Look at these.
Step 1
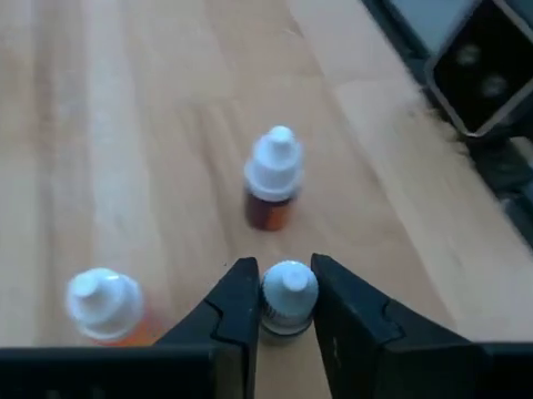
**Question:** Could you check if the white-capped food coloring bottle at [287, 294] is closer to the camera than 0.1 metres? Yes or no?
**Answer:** Yes.

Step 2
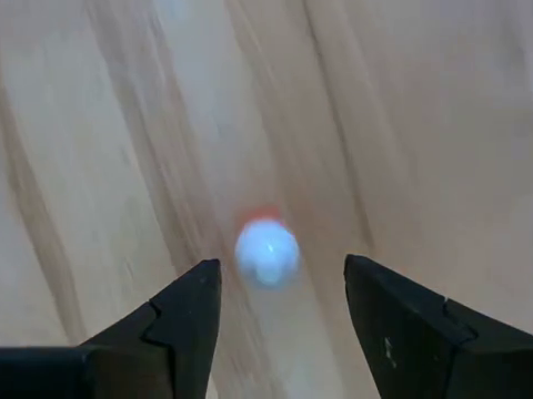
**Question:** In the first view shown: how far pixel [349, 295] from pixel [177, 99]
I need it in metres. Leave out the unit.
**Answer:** 0.137

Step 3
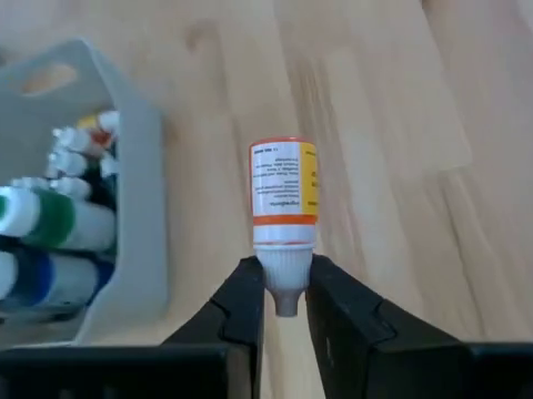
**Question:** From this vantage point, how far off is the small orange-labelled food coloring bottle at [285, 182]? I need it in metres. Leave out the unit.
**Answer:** 0.097

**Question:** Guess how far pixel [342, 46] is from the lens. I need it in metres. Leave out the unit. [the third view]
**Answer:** 0.253

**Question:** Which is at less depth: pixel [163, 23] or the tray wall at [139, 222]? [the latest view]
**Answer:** tray wall at [139, 222]

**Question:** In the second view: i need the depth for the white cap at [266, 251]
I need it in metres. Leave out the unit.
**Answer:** 0.122

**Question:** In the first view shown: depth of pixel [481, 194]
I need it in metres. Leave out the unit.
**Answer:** 0.163

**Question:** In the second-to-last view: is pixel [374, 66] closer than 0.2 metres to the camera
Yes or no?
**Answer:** Yes.

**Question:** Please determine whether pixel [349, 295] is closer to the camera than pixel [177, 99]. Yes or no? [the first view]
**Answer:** Yes.

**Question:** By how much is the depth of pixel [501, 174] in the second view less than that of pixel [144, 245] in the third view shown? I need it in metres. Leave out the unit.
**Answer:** 0.097

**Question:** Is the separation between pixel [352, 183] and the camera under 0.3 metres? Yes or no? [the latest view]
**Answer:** Yes.

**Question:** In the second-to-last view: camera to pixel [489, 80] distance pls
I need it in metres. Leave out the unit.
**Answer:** 0.132

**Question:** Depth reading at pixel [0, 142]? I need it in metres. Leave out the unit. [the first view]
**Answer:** 0.157

